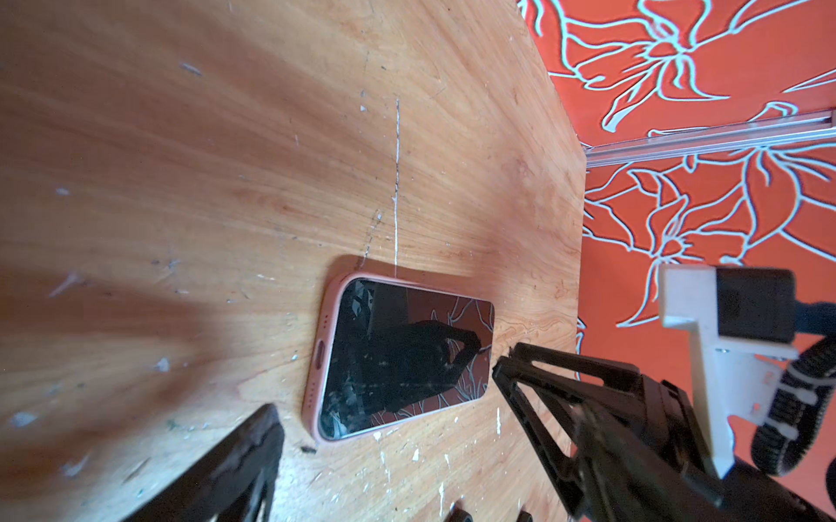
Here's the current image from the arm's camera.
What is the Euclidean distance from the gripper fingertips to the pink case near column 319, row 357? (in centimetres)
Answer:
approx. 6 cm
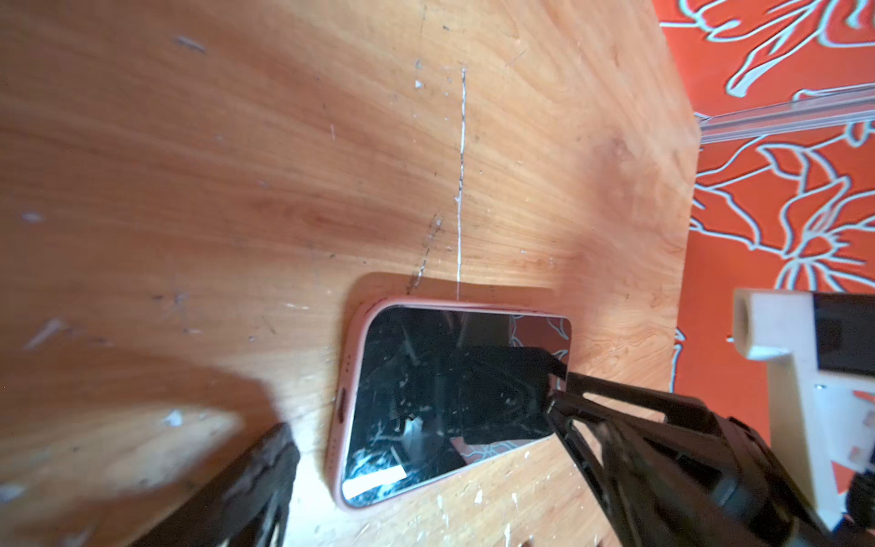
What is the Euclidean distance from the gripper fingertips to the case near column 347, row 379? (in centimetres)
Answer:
approx. 4 cm
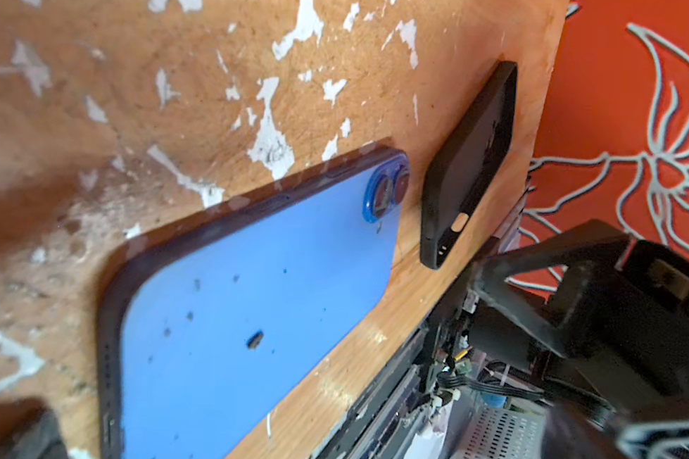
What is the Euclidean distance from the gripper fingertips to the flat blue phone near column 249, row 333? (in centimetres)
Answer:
approx. 4 cm
